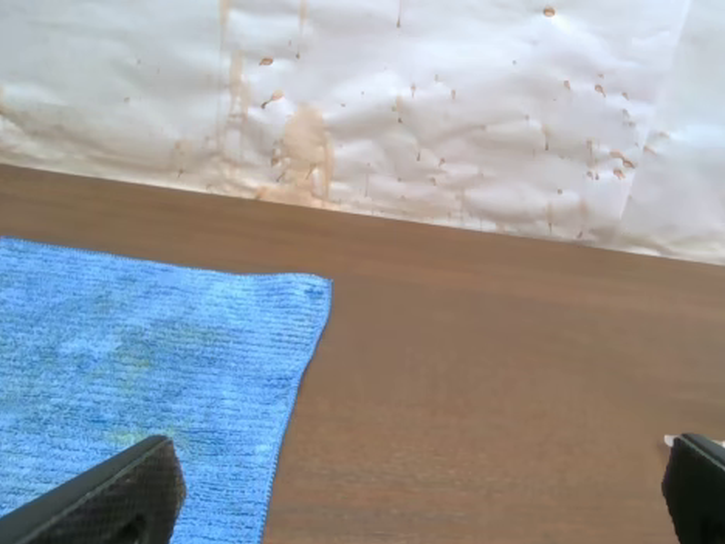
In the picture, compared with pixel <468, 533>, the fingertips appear higher.
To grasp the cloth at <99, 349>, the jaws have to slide left.
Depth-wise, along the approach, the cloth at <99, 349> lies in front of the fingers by 20.7 centimetres.
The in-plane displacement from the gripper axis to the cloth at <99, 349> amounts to 23.3 centimetres left and 12.6 centimetres down.
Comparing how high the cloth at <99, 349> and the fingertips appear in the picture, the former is higher.
